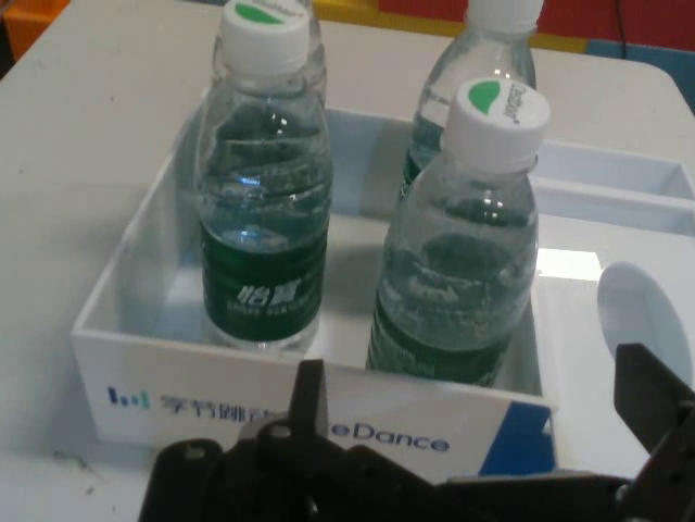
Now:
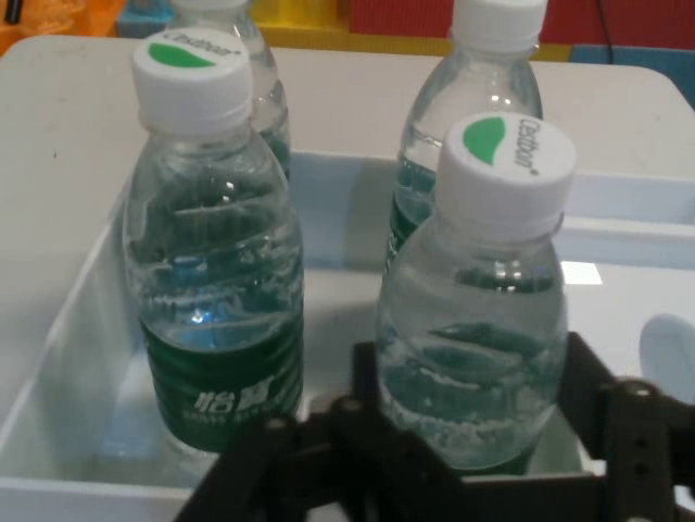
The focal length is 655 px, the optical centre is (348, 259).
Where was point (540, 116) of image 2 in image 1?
[532, 86]
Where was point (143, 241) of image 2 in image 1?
[212, 159]
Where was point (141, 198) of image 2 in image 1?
[215, 124]
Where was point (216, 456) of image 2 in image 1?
[249, 344]
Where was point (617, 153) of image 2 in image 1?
[613, 138]
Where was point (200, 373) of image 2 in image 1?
[245, 270]
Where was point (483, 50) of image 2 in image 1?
[491, 30]
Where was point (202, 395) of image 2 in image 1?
[244, 288]
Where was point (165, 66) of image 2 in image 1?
[247, 21]
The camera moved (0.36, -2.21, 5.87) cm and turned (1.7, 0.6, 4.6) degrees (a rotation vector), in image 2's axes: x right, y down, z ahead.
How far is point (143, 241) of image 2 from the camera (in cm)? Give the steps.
Match in image 1: (212, 159)
Lens distortion: small
Corrected for the turn = (212, 159) rotated by (-1.7, -0.6, -4.6) degrees = (199, 190)
Shift in x = 199 - 143 = 56 px
Pixels from centre = 199 - 348 = -149 px
Depth = (focal length * move right - pixels from centre * move ahead) / shift = (655 * 0.36 - (-149) * 5.87) / 56 = (235.8 - (-874.63)) / 56 = 1110.43 / 56 = 19.8 cm
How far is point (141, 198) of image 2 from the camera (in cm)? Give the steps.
Match in image 1: (215, 124)
Lens distortion: small
Corrected for the turn = (215, 124) rotated by (-1.7, -0.6, -4.6) degrees = (199, 155)
Shift in x = 199 - 141 = 58 px
Pixels from centre = 199 - 348 = -149 px
Depth = (focal length * move right - pixels from centre * move ahead) / shift = (655 * 0.36 - (-149) * 5.87) / 58 = (235.8 - (-874.63)) / 58 = 1110.43 / 58 = 19.1 cm
